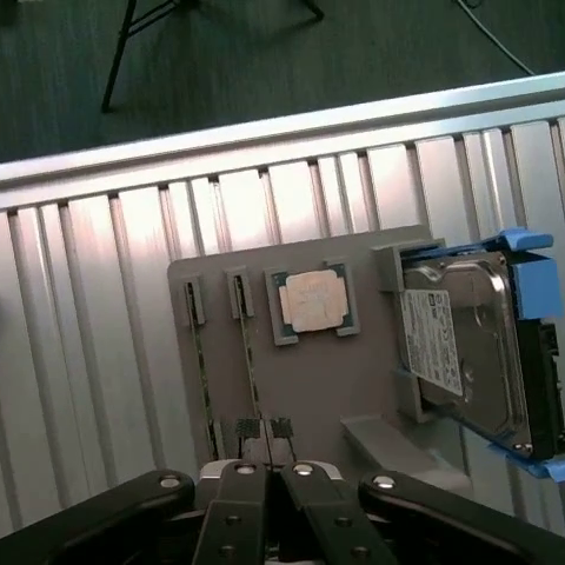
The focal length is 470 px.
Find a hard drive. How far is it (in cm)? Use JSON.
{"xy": [480, 347], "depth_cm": 23.8}
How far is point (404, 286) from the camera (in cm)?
32.5
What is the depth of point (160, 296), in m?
0.363
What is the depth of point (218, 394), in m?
0.356
